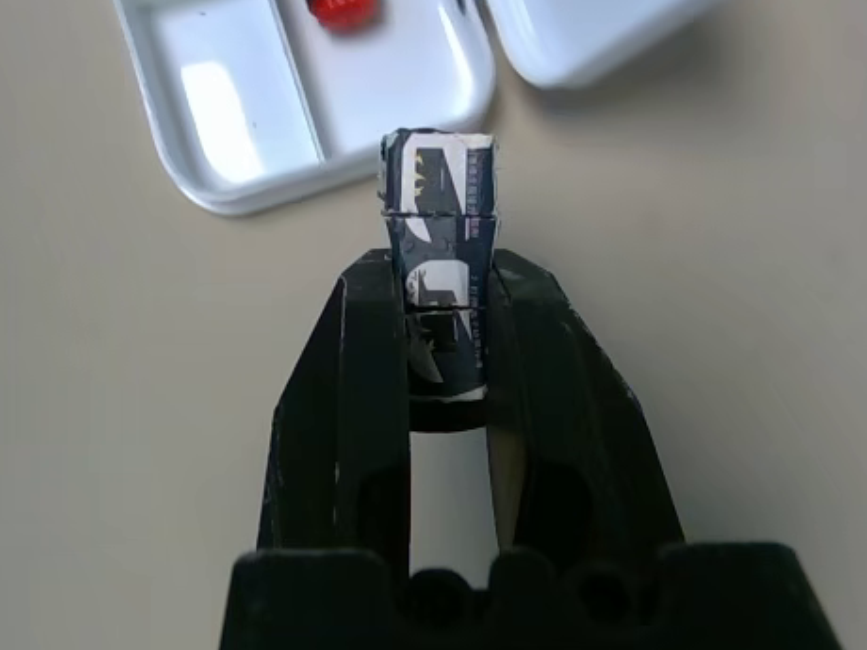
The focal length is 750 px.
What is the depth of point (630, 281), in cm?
18.8
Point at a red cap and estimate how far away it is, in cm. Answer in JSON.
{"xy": [347, 6], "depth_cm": 18.6}
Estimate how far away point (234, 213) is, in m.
0.190
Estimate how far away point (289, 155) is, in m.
0.191
